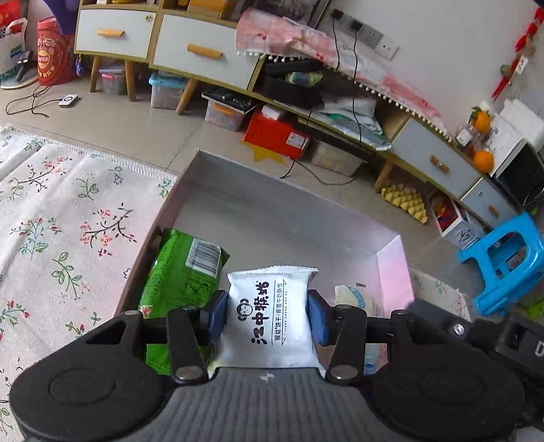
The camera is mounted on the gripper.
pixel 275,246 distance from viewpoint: 25.0 cm
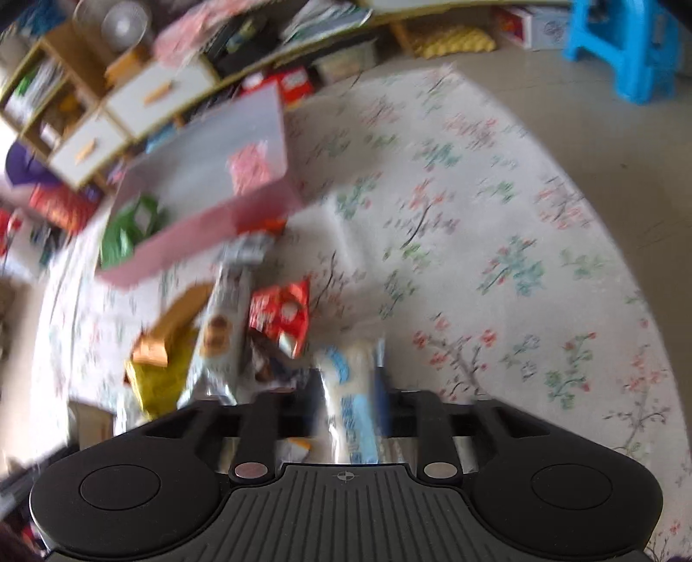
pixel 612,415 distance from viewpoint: 13.5 cm
